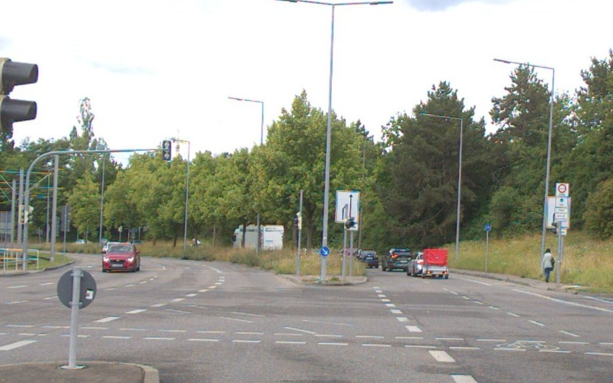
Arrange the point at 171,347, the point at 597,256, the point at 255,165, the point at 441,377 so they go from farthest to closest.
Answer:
the point at 255,165
the point at 597,256
the point at 171,347
the point at 441,377

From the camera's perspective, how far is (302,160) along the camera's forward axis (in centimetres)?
6327

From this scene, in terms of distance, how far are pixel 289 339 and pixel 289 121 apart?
46.8 m

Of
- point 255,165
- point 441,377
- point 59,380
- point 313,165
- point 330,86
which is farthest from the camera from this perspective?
point 255,165

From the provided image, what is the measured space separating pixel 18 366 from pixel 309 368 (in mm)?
3388

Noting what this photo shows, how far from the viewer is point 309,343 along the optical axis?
16.0 metres

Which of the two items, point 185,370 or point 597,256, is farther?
point 597,256

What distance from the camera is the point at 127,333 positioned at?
17444 millimetres

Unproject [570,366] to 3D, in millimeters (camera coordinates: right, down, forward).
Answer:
(3460, 2191, 13066)

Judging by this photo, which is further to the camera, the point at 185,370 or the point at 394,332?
the point at 394,332

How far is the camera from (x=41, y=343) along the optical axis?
1525 cm

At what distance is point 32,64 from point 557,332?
1379 centimetres

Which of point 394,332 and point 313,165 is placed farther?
point 313,165

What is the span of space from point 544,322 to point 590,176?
58249 mm

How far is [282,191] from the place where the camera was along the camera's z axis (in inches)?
2381

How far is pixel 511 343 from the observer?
54.1 ft

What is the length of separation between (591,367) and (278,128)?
58.5 metres

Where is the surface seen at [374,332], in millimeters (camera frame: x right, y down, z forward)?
(1235, 2442, 18289)

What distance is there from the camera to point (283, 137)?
63614 mm

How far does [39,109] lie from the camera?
833 centimetres

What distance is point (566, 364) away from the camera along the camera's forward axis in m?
13.3

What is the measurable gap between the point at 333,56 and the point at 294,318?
2244 cm

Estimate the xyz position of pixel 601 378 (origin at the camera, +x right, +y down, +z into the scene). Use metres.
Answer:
(3.50, 2.11, 11.78)
